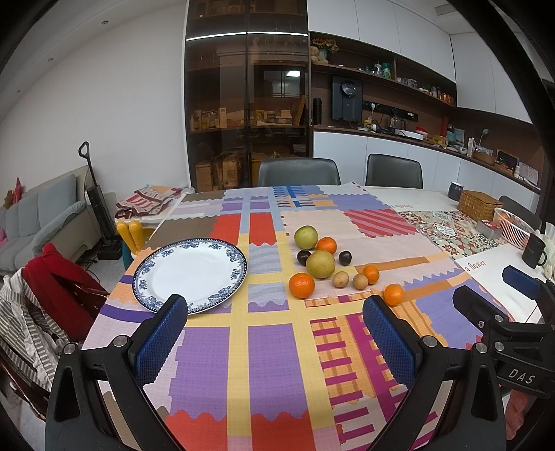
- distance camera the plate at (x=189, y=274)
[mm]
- 368 mm or so.
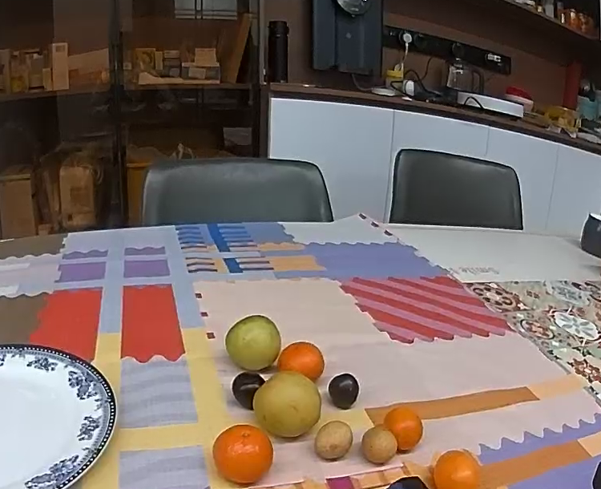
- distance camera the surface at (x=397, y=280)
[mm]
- 693 mm or so.
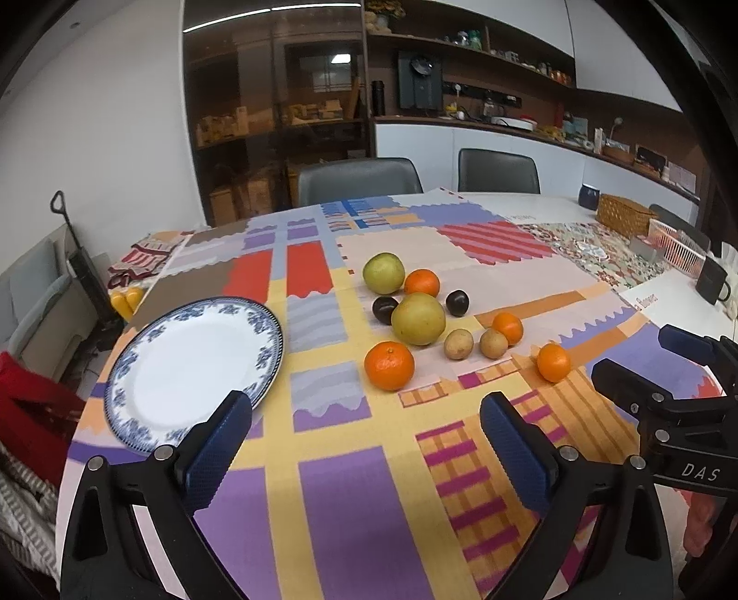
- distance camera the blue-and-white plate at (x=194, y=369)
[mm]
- 248 mm or so.
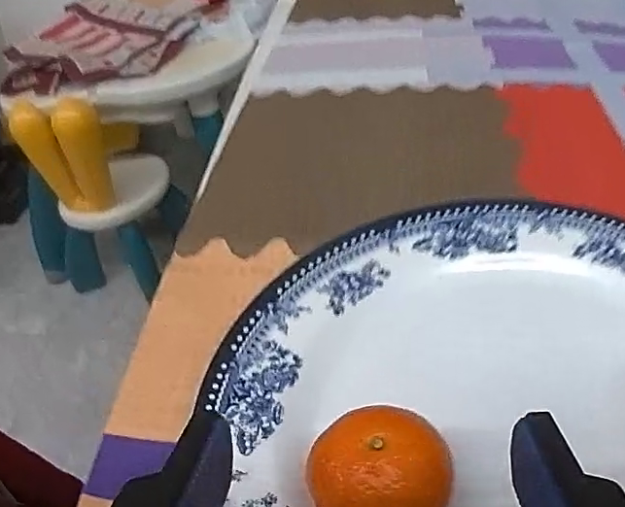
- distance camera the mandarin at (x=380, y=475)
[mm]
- 144 mm or so.
